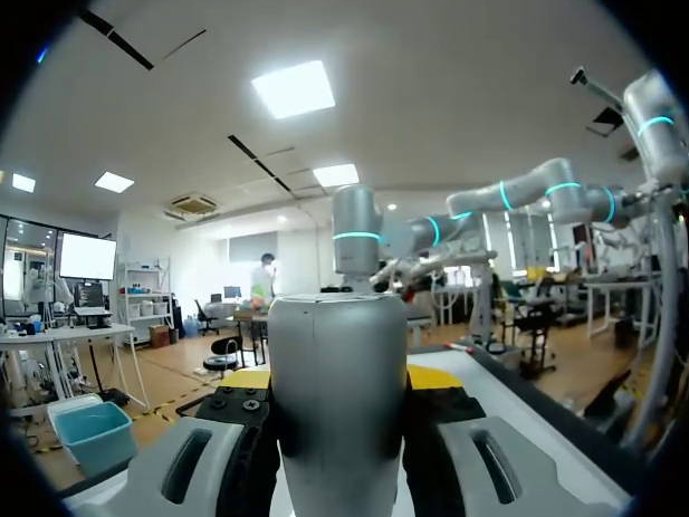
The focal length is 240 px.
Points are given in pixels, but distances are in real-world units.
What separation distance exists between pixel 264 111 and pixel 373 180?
224.0 cm

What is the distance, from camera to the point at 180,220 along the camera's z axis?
4.12m

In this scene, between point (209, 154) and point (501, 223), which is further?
point (501, 223)

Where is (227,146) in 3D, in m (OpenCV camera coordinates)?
(-1.343, -1.293, 2.266)

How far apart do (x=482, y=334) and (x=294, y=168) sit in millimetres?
3088

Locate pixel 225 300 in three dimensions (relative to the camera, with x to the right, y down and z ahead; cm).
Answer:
(-290.2, 101.6, 517.0)

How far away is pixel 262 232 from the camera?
5324 millimetres

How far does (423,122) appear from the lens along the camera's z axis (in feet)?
7.16

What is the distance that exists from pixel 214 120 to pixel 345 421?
2555mm

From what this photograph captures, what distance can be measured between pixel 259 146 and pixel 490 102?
2.60 meters

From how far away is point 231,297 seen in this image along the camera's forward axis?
5162 millimetres

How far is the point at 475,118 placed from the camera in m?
1.98

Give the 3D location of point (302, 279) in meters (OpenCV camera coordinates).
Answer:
(-0.923, 0.461, 5.087)

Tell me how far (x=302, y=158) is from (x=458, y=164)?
2278 millimetres

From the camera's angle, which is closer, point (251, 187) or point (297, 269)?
point (251, 187)

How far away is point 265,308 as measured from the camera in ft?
7.56

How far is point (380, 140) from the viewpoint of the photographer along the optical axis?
2.56 m

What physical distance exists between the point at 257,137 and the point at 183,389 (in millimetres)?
2815

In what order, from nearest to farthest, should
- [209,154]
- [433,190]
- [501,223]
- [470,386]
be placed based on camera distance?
[470,386], [209,154], [433,190], [501,223]

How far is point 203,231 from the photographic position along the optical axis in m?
4.86

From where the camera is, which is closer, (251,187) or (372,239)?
(372,239)

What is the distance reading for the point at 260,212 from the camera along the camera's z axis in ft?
14.38

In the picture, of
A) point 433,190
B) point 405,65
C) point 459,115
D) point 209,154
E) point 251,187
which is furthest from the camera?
point 433,190
